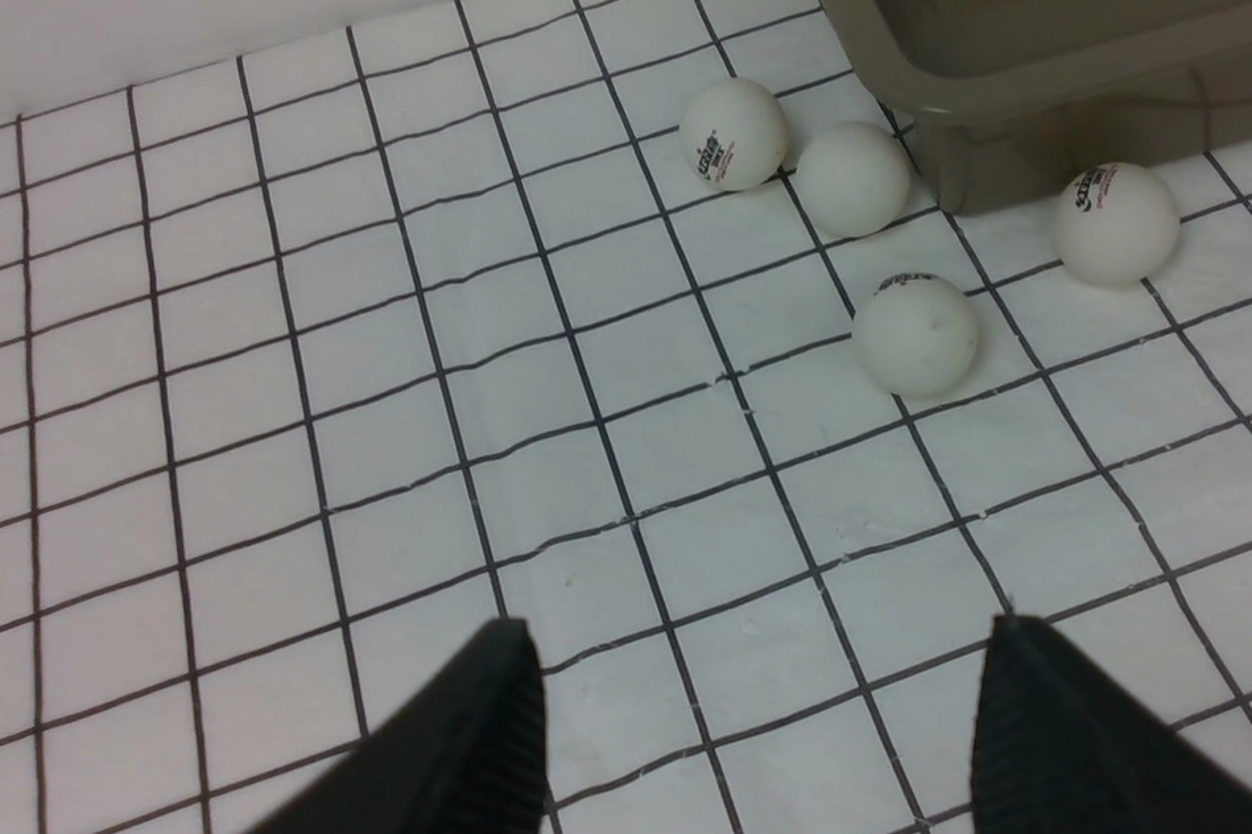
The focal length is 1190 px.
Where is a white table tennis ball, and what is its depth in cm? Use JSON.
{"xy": [1116, 213], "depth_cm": 38.3}
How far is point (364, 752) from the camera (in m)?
0.089
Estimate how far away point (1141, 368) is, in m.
0.392
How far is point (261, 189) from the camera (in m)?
0.476
